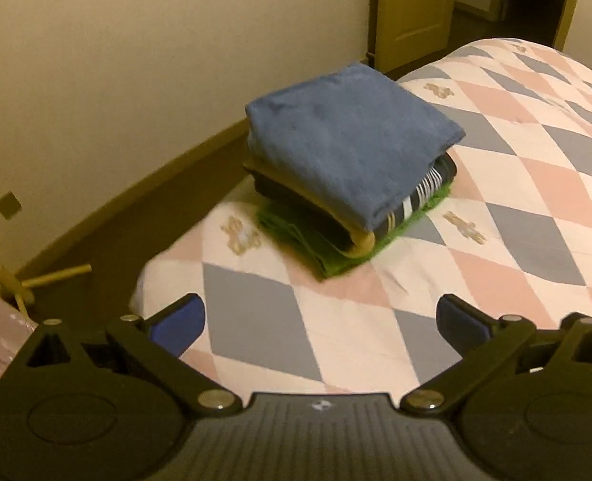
For the spot at pixel (90,282) and the wall at (113,49), whose distance to the camera is larger? Answer: spot at pixel (90,282)
In this picture, how far from the camera is the blue towel at (347,145) (centimeters)? Digits only. Answer: 43.8
In the actual world, the wall at (113,49) is how far from the blue towel at (347,145) (centimeters)? Digits only. Answer: 94.7
Is the spot at pixel (363,2) or the spot at pixel (220,39) the nearer one? Answer: spot at pixel (220,39)
What's the depth of the spot at pixel (497,427) in this frame (centimeters)? Digits only. Answer: 5.0
So which is further, the spot at pixel (251,137) or the spot at pixel (491,99)? Answer: spot at pixel (491,99)
what is distance of the spot at pixel (61,284) to the camera
(in centimeters) Digits only. Answer: 117.1
So how far is the spot at pixel (251,137) from the spot at pixel (363,2) (centimeters)? Digits only. Answer: 150.6
